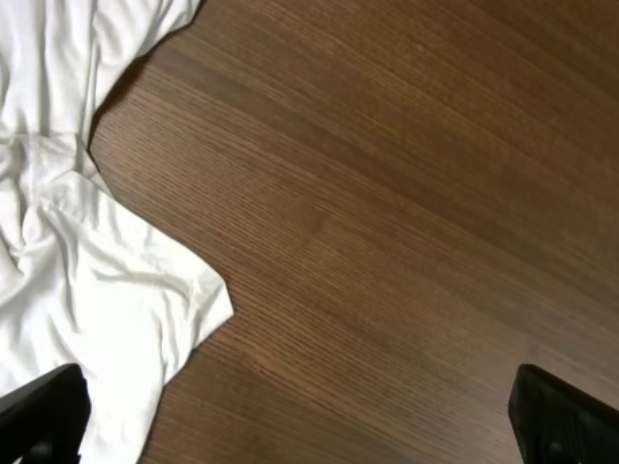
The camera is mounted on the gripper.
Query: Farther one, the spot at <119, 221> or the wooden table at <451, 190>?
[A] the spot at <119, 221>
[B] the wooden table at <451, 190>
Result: B
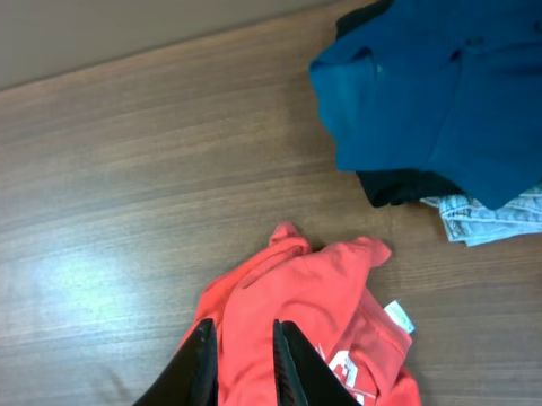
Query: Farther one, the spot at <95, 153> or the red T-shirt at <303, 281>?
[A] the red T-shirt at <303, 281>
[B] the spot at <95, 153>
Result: B
